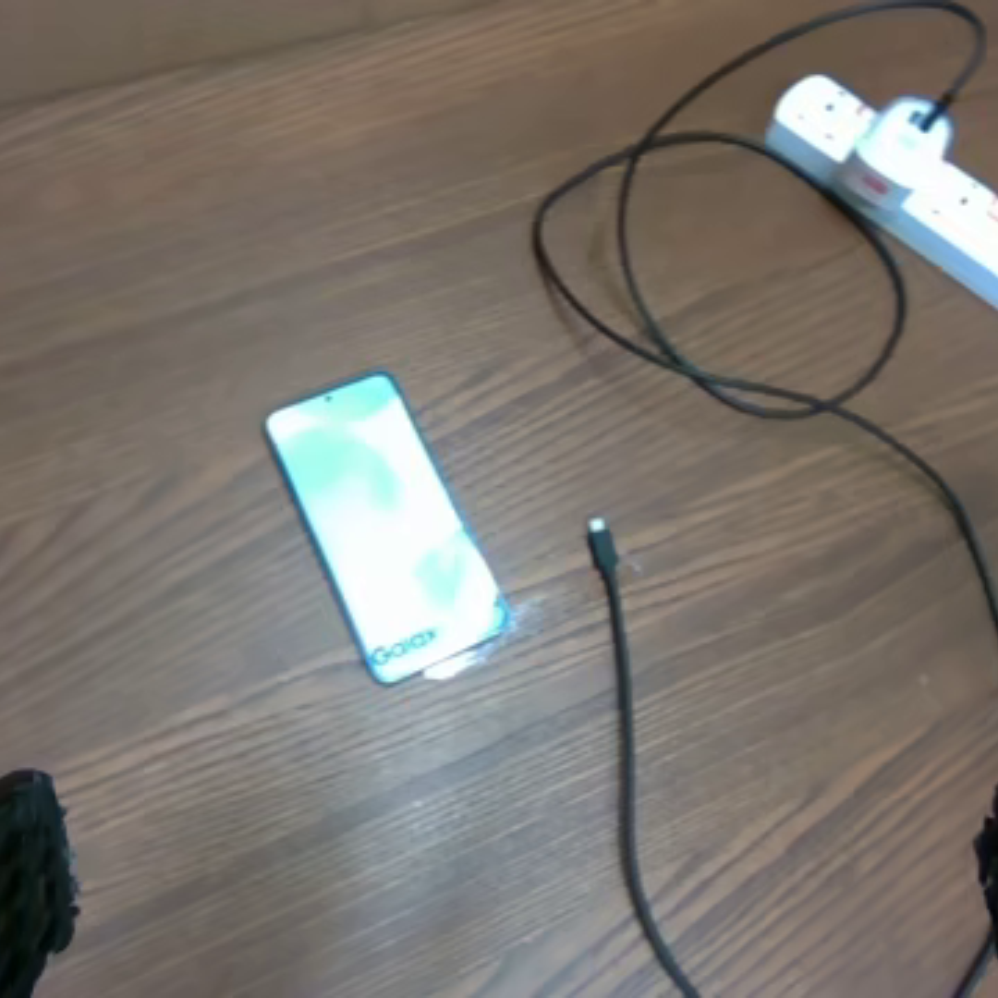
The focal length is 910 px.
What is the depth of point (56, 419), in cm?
47.0
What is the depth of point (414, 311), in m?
0.525
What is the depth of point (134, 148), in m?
0.533
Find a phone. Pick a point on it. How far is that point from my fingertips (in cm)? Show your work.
Where the fingertips would meet: at (492, 819), depth: about 9.5 cm
Phone: at (408, 572), depth: about 46.4 cm
Forward = object depth - fingertip depth = 46.4 - 9.5 = 36.9 cm
Right of the fingertips: about -4.7 cm
Down from the fingertips: about 0.3 cm
Straight-line distance = sqrt(forward^2 + right^2 + down^2) = sqrt(36.9^2 + (-4.7)^2 + 0.3^2) = 37.2 cm
